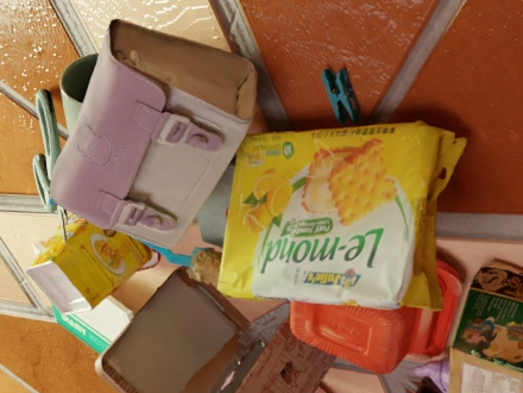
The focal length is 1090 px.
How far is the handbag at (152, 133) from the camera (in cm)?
102.3
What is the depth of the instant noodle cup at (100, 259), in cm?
129.0
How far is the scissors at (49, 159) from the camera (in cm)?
124.9
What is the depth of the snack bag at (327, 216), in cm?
97.9
